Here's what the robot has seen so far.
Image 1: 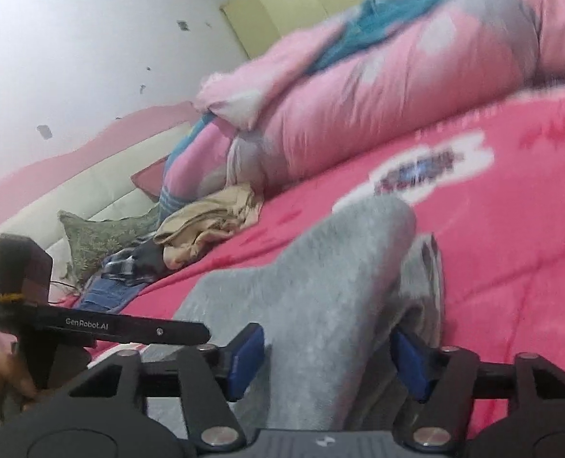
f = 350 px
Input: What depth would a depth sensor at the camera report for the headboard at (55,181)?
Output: Approx. 52 inches.
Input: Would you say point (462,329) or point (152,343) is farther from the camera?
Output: Point (152,343).
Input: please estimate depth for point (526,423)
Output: Approx. 2 inches.
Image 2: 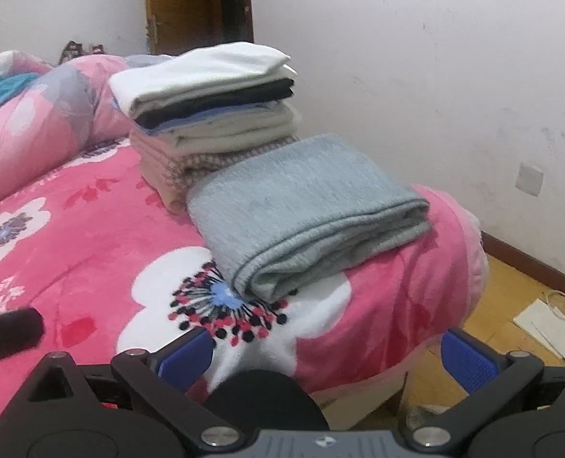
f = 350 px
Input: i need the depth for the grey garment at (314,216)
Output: Approx. 15 inches.
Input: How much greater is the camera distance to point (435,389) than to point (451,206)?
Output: Approx. 12 inches.
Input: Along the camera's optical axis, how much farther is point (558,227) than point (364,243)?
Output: Approx. 19 inches.
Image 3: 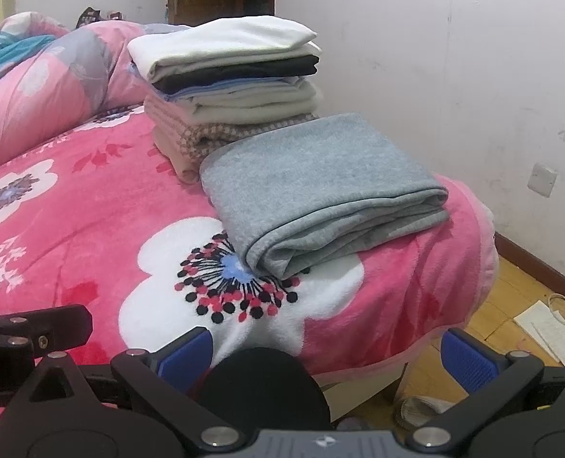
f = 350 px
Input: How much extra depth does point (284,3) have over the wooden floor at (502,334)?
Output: Approx. 37 inches.
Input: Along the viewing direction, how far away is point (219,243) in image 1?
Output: Approx. 29 inches.
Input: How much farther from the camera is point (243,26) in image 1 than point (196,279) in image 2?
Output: 77 inches.
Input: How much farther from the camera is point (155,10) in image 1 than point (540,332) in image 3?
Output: 45 inches.
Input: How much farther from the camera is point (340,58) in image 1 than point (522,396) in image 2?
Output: 28 inches.
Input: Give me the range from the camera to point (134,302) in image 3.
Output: Approx. 13 inches.
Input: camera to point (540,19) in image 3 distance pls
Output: Approx. 28 inches.
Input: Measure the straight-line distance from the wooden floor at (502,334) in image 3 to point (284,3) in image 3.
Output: Approx. 77 inches.
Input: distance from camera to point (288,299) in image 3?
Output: Approx. 13 inches.
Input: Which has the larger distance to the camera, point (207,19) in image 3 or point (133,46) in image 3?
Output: Point (207,19) in image 3.
